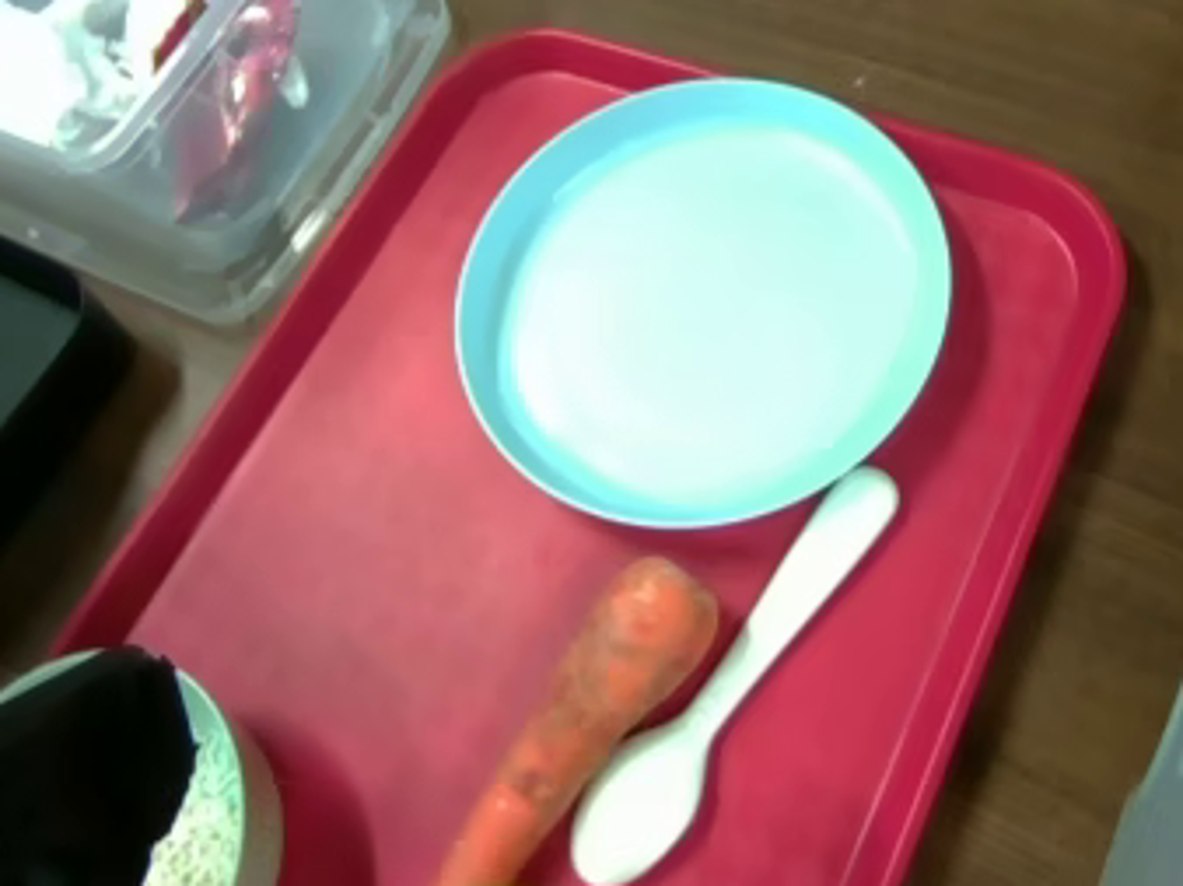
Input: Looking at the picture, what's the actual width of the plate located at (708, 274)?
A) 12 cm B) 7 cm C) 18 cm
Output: C
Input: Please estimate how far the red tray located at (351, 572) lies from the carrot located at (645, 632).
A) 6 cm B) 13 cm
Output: B
